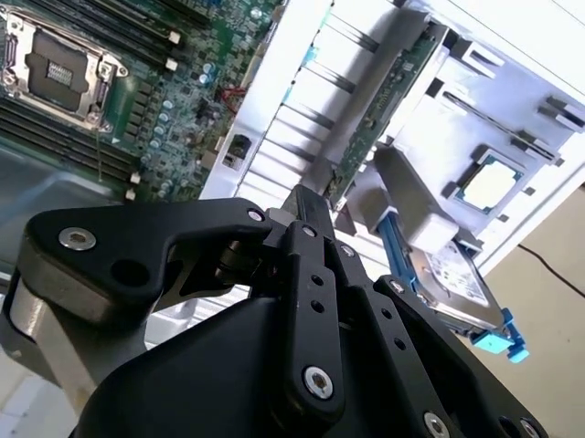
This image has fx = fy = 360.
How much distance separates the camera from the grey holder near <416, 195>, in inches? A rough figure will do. Around 11 in.
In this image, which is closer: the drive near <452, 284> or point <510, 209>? Looks like the drive near <452, 284>.
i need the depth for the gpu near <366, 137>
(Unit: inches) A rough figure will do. 12 in or so.
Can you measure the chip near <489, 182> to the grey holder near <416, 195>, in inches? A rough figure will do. Roughly 5 in.
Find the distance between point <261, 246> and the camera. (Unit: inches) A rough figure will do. Depth: 4 in.
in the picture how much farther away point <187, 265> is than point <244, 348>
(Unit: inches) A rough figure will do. Point <187, 265> is farther by 1 in.
